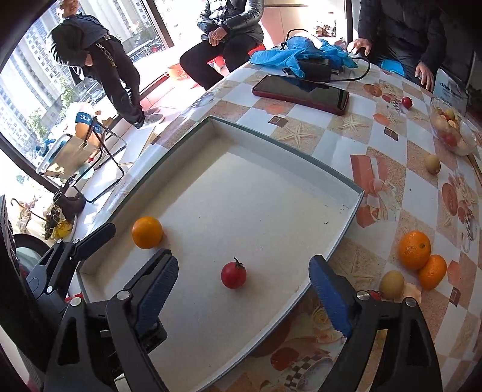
Let me know whether the tomato at pixel (x=233, y=273) exceeds 1 centimetre in width.
1: Yes
2: No
Answer: 1
What distance is the tomato at pixel (x=233, y=273) from the camera at?
1: 15 centimetres
2: 7 centimetres
Answer: 1
What's the distance from my viewpoint to the orange at pixel (x=148, y=232)?
1: 17 centimetres
2: 11 centimetres
Answer: 1
